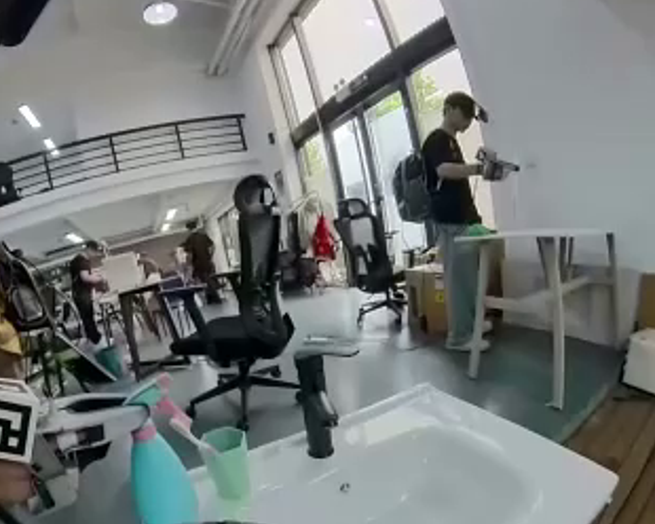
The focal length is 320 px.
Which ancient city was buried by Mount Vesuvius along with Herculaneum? Pompeii
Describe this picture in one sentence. A bright, high-ceilinged workspace has a white sink with a black faucet in front, office chairs behind it, and a person in a black shirt standing by a white table on the right.
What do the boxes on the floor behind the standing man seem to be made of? They seem to be made of cardboard.
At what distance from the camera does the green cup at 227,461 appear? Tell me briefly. About 36 centimeters from the camera.
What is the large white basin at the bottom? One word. Sink
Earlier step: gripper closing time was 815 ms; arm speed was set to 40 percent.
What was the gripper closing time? The gripper closing time was 815 ms.
